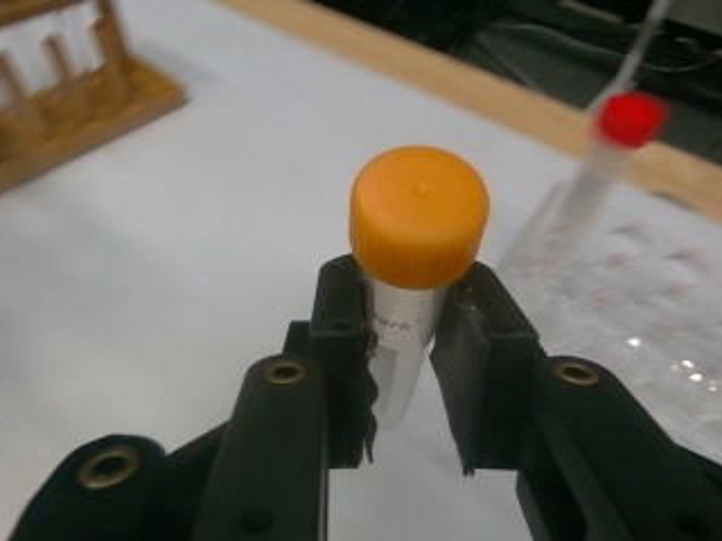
What is the distance between the spot at pixel (560, 323) and the spot at pixel (664, 167), measured point to point in m? No need to be exact. Answer: 0.28m.
Checking: how far is the orange-capped tube seen at (407, 305) from the spot at pixel (380, 143) in m? No need to be exact. Answer: 0.30m.
Depth to the spot at pixel (664, 167), please. Give it in m. No need to be exact. Answer: 0.39m.
Distance of the spot at pixel (380, 143) from the lens in m? No need to be exact. Answer: 0.36m.
Could you estimate how far the orange-capped tube seen at (407, 305) is from the camera in m? No need to be exact. Answer: 0.08m.
what's the real distance the spot at pixel (544, 174) to the spot at pixel (75, 280)
Give it in m. No need to be exact. Answer: 0.31m.
What's the camera's distance to the spot at pixel (560, 323) in m? No need to be exact. Answer: 0.19m.
